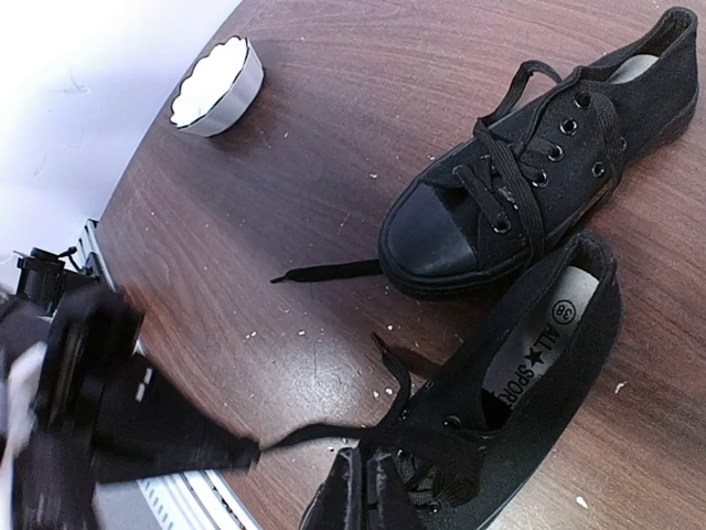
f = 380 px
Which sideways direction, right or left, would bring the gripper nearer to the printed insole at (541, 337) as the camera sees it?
right
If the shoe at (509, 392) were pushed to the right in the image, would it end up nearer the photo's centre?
no
